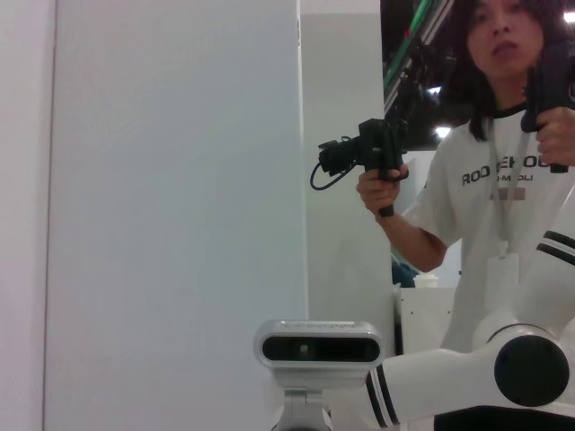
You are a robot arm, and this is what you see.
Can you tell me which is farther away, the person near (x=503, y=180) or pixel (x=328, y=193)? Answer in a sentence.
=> Pixel (x=328, y=193) is further away.
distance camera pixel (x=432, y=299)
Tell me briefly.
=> Looks like 1864 mm.
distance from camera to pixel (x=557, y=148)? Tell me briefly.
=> Looks like 763 mm.
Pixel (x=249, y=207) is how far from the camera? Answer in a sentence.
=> I'd say 832 mm.
